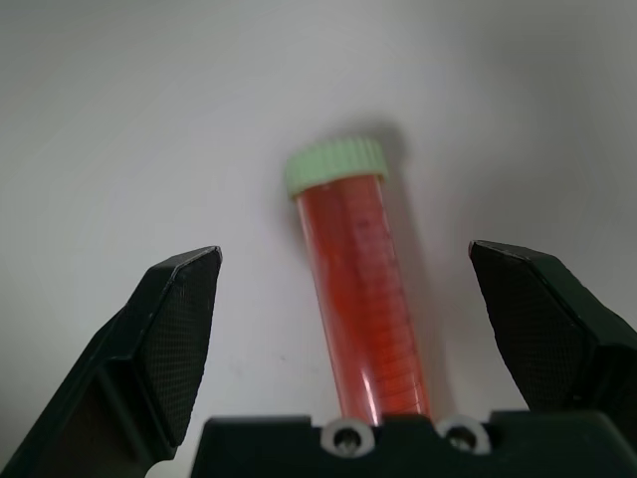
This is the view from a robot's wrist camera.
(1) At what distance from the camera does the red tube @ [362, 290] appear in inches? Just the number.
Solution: 5
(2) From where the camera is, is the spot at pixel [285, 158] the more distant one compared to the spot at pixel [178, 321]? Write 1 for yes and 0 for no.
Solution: 1
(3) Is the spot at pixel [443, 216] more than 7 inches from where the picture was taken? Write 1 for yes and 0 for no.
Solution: 0
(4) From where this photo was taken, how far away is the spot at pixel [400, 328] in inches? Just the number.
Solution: 5
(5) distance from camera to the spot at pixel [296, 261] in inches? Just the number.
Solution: 5
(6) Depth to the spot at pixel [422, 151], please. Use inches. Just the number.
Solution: 5
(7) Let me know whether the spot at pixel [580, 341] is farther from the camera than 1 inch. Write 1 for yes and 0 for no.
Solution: 1
